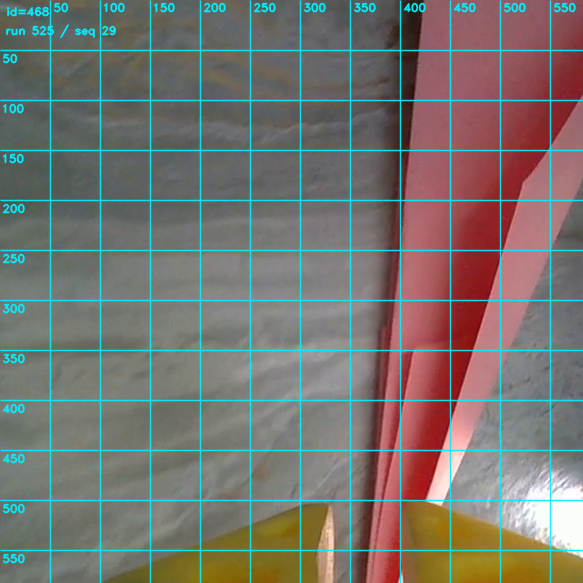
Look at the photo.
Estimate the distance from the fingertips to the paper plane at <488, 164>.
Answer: ~0.087 metres
